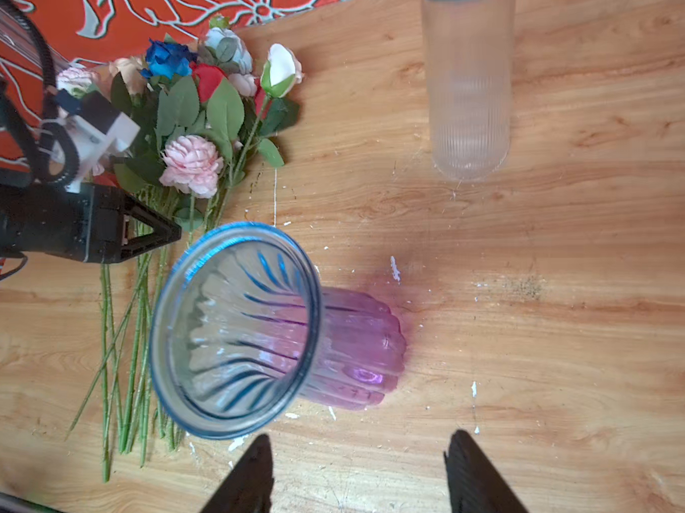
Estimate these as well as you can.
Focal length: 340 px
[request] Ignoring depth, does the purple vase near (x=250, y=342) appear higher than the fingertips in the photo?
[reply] yes
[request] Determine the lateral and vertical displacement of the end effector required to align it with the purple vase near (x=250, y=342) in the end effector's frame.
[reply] left: 6.8 centimetres, down: 5.4 centimetres
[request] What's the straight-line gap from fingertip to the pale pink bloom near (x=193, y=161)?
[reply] 39.5 centimetres
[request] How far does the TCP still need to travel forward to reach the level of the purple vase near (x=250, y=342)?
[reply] 10.6 centimetres
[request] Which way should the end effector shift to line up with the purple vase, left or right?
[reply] left
